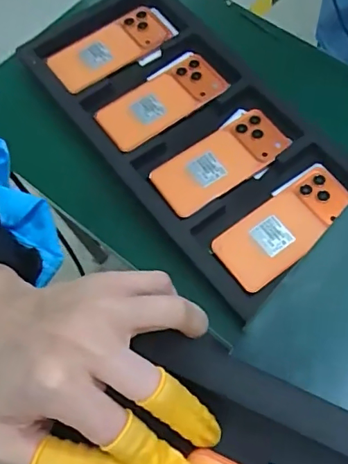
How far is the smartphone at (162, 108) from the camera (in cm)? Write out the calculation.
Edge pixels: (108, 137), (215, 69)
True span parallel to the image plane ≈ 16.2 cm
Apparent span = √((215 − 108)² + (137 − 69)²) = 127 px
Focal length ≈ 500 px
Depth = focal length × true span ÷ apparent span = 500 × 16.2 ÷ 127 = 63.8 cm
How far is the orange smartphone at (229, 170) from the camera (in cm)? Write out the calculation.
Edge pixels: (162, 197), (276, 126)
True span parallel to the image plane ≈ 15.9 cm
Apparent span = √((276 − 162)² + (197 − 126)²) = 134 px
Depth = focal length × true span ÷ apparent span = 500 × 15.9 ÷ 134 = 59.3 cm
